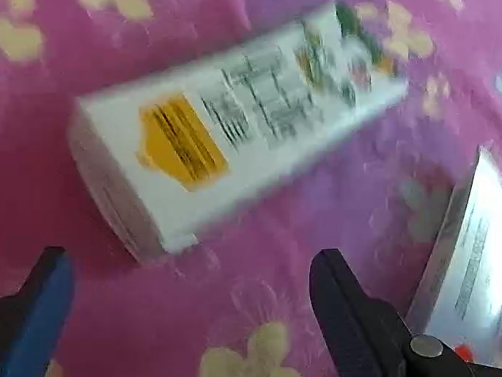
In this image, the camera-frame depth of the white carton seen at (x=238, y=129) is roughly 5.2 inches.
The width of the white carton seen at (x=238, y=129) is 1.8 inches.
